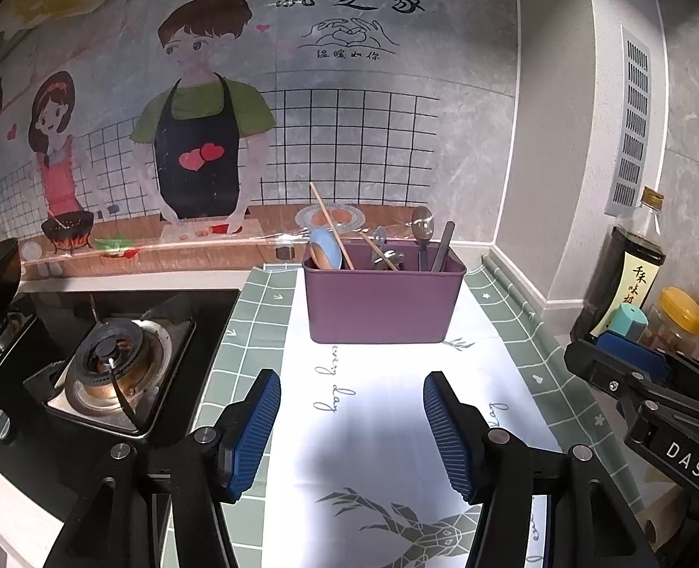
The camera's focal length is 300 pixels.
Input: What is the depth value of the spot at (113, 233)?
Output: About 48.7 centimetres from the camera.
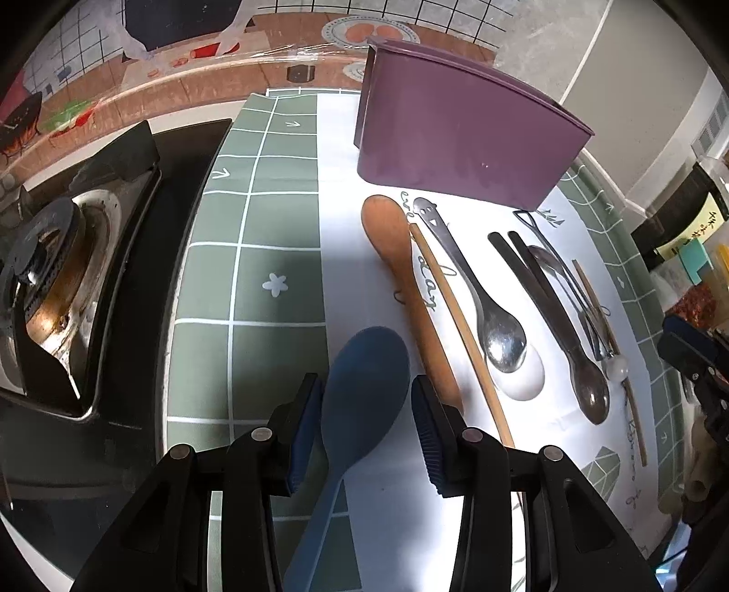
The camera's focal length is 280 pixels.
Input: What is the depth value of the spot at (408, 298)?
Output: About 15.6 centimetres from the camera.
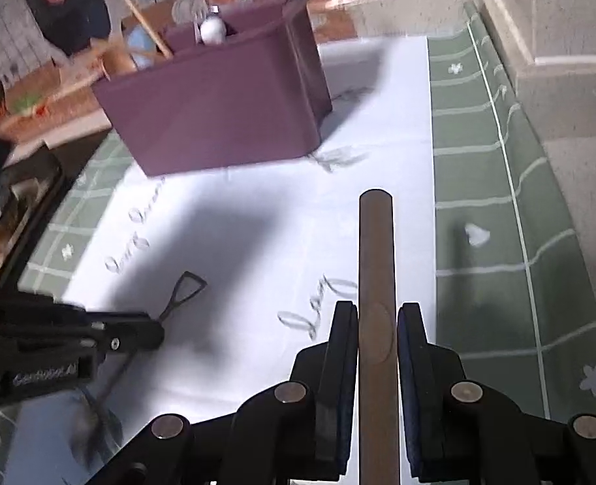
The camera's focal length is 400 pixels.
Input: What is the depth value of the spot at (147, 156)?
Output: About 34.0 centimetres from the camera.
